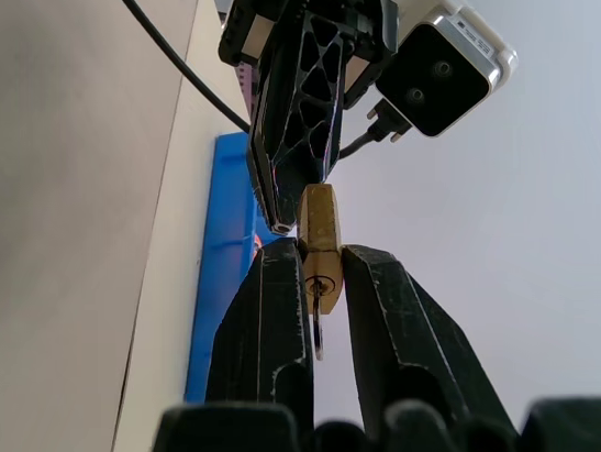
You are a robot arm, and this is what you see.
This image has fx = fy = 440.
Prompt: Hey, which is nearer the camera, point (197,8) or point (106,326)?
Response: Point (106,326).

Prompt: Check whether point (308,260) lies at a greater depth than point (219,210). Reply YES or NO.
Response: NO.

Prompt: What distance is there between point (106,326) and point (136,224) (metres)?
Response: Around 0.081 m.

